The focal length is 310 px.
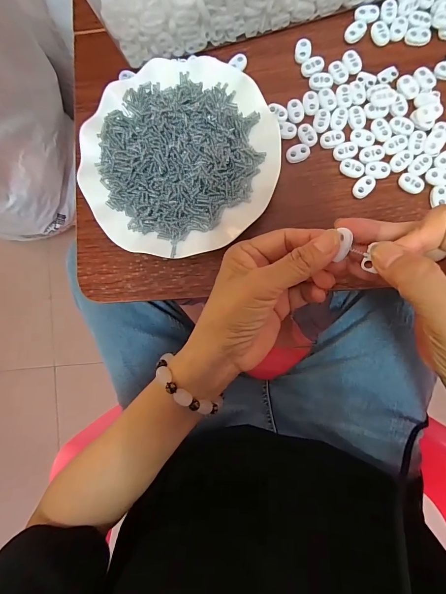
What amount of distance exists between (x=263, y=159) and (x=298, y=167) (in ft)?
0.124

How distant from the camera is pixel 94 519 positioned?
0.831 ft

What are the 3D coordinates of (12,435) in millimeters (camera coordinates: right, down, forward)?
(-880, 580, 1310)

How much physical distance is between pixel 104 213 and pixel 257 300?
0.185 meters

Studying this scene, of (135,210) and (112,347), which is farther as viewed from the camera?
(112,347)

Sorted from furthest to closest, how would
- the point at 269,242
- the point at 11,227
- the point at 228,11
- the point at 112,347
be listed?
the point at 11,227 → the point at 112,347 → the point at 228,11 → the point at 269,242

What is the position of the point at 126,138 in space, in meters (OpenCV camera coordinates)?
(-0.092, -0.151, 0.299)

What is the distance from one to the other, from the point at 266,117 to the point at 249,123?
0.016 meters

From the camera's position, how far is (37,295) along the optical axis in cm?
111.2

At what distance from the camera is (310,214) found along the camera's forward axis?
30.0cm

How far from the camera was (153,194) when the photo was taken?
0.296 m

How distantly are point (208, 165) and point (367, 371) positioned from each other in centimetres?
29.0

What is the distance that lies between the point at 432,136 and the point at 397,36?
0.346 ft

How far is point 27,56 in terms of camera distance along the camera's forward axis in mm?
529

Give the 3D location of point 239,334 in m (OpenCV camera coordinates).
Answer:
(0.011, 0.024, 0.206)

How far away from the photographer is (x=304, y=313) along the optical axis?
647mm

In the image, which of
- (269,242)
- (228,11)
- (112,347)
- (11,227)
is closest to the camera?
(269,242)

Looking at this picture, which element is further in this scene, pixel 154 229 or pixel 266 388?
pixel 266 388

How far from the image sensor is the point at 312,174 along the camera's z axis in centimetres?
30.4

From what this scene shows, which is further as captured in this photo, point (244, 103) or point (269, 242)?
point (244, 103)

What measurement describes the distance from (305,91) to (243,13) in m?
0.088

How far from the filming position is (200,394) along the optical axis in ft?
0.752

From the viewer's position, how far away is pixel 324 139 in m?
0.300
